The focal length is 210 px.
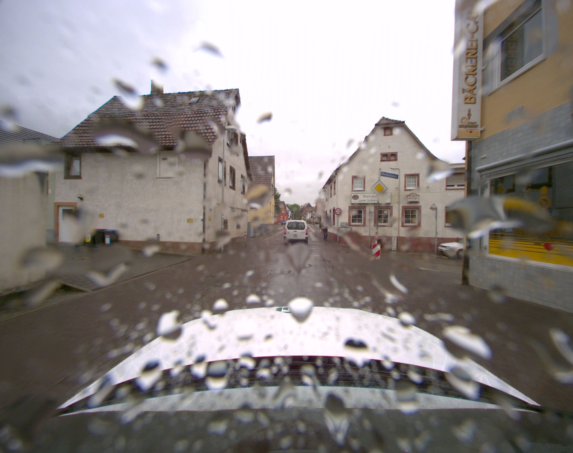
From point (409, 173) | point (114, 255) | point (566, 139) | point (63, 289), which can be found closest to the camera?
point (566, 139)

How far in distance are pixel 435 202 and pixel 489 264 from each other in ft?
41.1

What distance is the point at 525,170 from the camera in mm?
4650

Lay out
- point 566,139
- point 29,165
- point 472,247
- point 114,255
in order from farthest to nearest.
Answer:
point 114,255 > point 472,247 > point 29,165 > point 566,139

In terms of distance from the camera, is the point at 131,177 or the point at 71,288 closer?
the point at 71,288

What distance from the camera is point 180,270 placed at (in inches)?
270

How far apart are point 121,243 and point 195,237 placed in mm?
3948

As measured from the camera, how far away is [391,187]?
1690 cm

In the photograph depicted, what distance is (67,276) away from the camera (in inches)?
199

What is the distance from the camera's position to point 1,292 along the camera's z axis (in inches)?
149

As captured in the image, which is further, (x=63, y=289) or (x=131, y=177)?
(x=131, y=177)

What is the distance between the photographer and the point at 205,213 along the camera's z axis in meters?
10.2

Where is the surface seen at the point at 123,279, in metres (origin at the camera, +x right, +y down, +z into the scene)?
(-4.37, 1.40, 5.61)

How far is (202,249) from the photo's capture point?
1027cm

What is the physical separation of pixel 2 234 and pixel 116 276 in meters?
2.32

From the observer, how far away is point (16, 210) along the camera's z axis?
403 cm

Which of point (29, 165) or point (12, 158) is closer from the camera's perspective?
point (12, 158)

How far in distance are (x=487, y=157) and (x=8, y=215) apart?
34.4 feet

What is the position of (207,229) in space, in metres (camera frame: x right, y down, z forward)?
(-3.99, 0.20, 10.27)

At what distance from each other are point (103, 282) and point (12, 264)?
1.53 meters

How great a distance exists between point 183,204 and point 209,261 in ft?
11.6

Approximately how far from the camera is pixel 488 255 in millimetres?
5501

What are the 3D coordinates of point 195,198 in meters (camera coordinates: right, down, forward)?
(-4.57, -1.28, 10.31)
